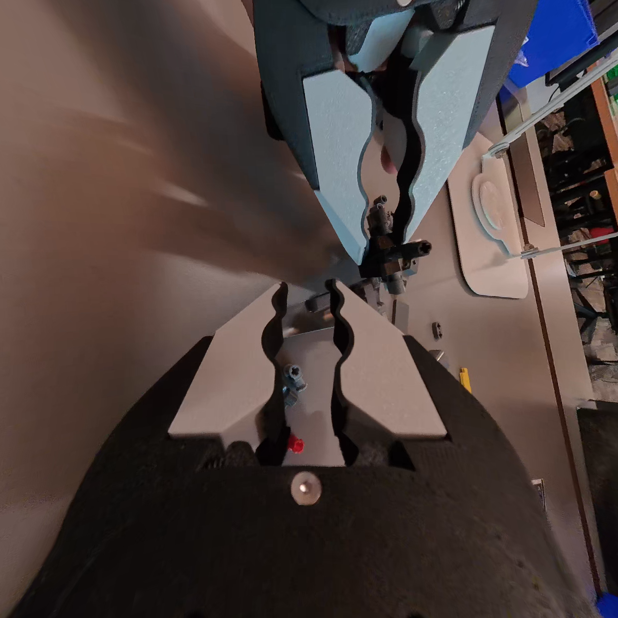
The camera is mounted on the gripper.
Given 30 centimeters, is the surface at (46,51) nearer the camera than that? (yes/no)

Yes

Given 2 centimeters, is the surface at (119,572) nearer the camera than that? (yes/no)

No

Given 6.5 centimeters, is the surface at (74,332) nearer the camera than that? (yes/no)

No

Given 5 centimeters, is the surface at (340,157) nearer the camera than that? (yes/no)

No

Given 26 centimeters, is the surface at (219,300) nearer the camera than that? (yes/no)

Yes

